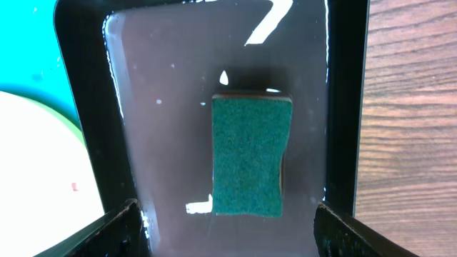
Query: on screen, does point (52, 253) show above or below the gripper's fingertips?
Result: below
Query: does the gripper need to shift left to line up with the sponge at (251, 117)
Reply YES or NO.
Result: NO
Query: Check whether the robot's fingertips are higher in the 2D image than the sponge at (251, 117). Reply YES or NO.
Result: NO
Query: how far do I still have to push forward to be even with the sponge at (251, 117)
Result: 7.8 centimetres
